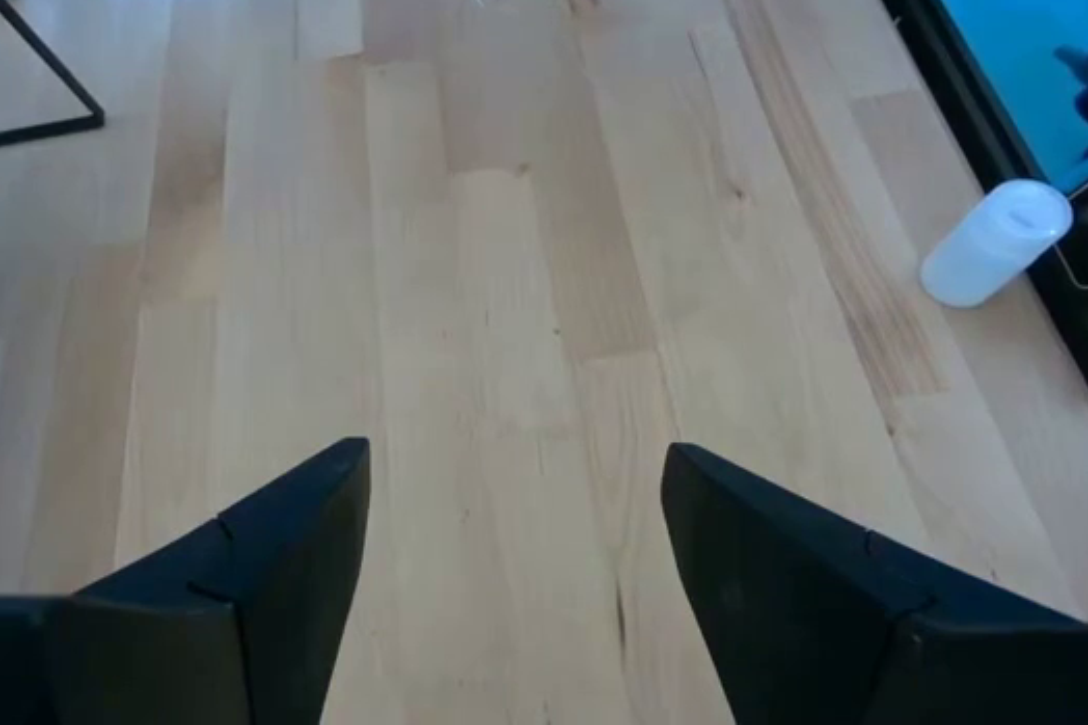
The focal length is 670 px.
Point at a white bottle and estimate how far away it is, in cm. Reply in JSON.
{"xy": [997, 242], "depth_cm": 28.7}
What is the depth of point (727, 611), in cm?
8.5
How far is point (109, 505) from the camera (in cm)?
34.3
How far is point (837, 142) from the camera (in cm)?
37.9
